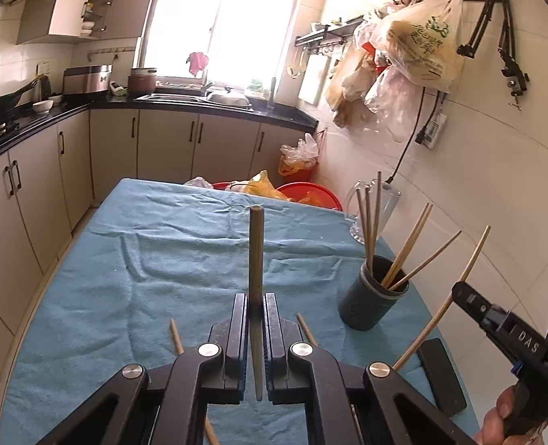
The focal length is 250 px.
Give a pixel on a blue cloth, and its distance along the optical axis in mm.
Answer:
(135, 270), 333 mm

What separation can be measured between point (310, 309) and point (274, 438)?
0.698ft

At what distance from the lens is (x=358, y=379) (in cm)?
6.5

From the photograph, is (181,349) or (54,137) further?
(54,137)

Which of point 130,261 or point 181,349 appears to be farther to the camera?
point 130,261

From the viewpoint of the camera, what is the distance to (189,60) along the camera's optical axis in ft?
4.52

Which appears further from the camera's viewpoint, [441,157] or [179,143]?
[179,143]

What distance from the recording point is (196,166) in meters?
1.48

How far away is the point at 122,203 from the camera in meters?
0.46

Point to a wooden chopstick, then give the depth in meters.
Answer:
(256,250), 0.108 meters

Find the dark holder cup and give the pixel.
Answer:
(372,297)

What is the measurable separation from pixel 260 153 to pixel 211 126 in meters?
0.34

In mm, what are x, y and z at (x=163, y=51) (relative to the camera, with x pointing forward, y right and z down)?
(1497, -847, -1401)

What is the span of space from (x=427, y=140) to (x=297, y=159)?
2.570 feet

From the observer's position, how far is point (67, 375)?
16.5cm

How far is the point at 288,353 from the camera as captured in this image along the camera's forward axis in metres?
0.08

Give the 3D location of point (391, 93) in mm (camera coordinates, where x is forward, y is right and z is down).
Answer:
(659, 384, -418)

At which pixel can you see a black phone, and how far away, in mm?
[440, 375], 293 mm

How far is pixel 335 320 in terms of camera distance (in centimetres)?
37.0

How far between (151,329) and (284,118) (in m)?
1.48

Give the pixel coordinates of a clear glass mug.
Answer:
(372,209)

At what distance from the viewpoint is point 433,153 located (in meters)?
0.60
